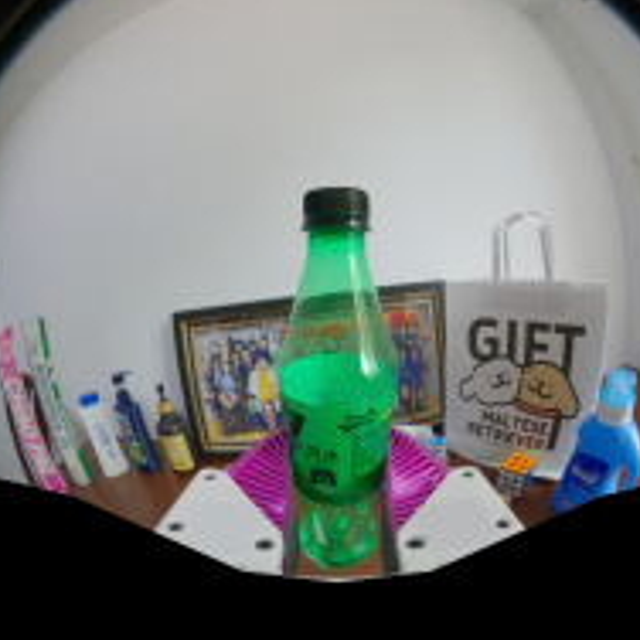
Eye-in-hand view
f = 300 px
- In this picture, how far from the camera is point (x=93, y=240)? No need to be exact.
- 64 centimeters
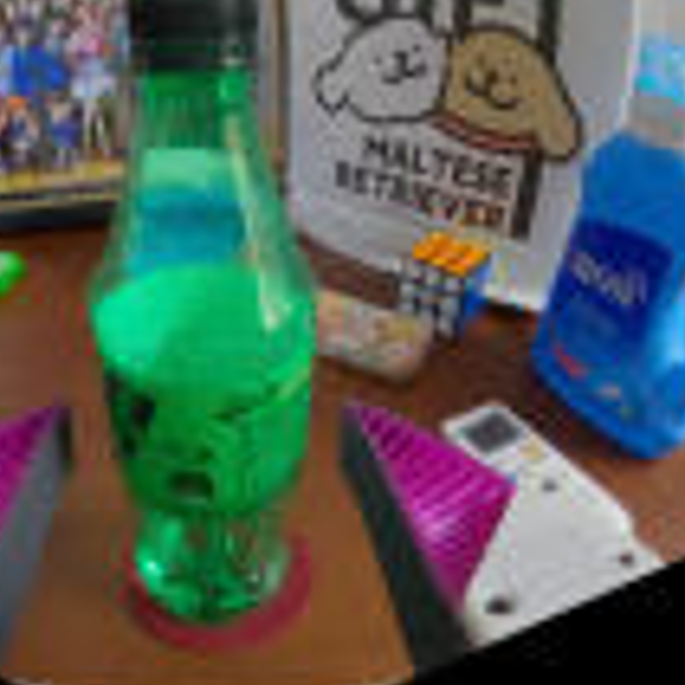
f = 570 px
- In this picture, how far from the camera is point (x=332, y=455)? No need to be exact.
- 33 centimeters
